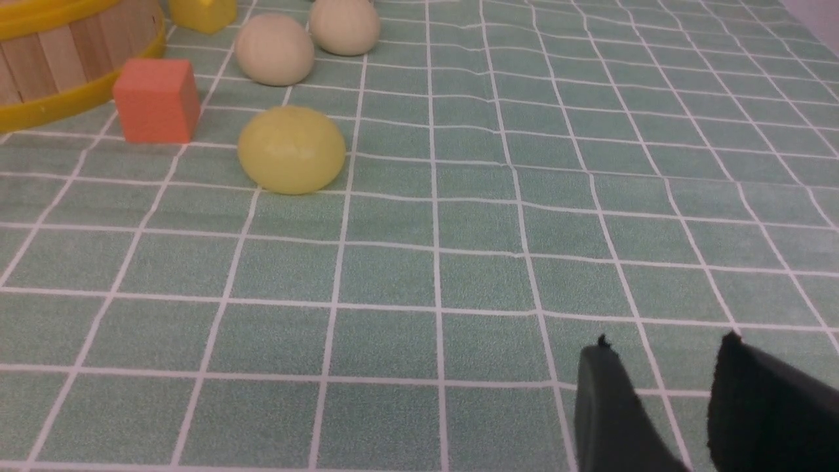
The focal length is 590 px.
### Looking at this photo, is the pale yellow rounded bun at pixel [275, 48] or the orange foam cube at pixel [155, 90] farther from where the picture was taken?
The pale yellow rounded bun

